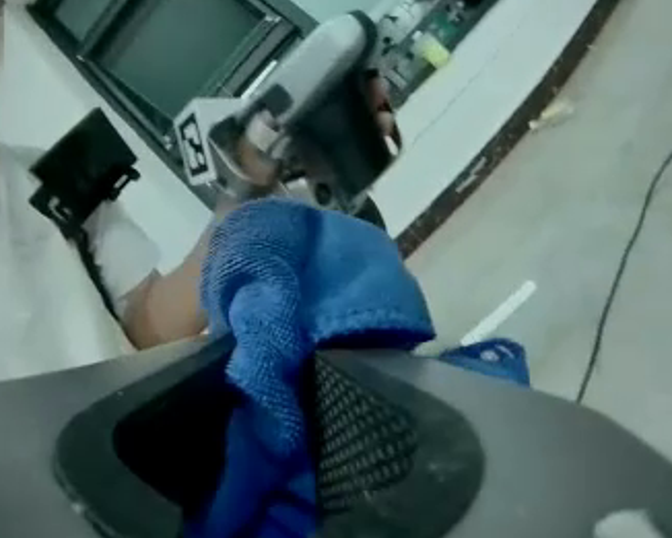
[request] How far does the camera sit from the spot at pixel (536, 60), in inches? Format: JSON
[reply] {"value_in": 35.1}
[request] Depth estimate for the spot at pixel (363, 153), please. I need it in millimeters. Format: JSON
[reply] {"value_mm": 202}
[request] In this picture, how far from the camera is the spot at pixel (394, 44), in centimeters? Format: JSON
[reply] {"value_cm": 117.1}
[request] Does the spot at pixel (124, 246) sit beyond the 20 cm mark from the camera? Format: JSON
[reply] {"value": true}
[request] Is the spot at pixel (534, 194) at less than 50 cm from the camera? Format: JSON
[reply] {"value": false}
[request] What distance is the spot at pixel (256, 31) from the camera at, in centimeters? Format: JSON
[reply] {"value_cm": 107.7}
